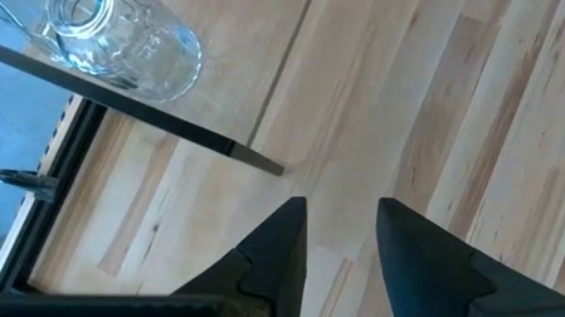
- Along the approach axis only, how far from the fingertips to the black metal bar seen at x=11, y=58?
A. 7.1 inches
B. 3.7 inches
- A. 7.1 inches
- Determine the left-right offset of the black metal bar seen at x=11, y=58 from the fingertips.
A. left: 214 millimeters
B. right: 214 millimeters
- A. left: 214 millimeters
